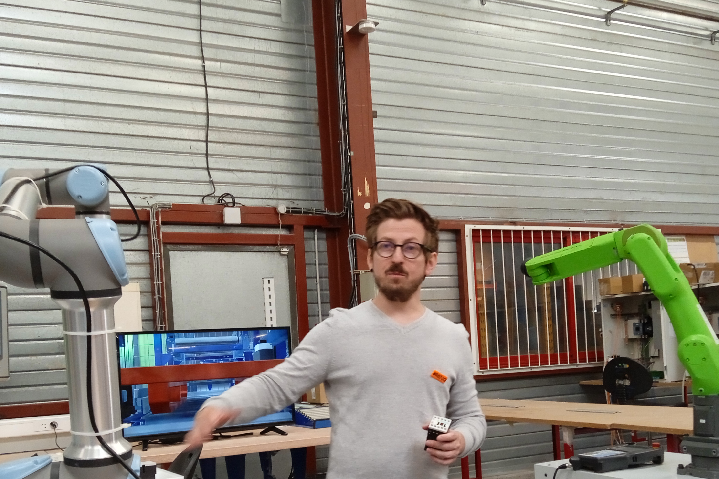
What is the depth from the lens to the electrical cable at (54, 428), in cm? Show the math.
Opposite edges: (53, 421), (62, 451)
True size across the line of sight ≈ 14.9 cm
Apparent size = √((62 − 53)² + (451 − 421)²) = 31 px
Focal length ≈ 820 px
Depth = focal length × true size / apparent size = 820 × 14.9 / 31 = 394.1 cm
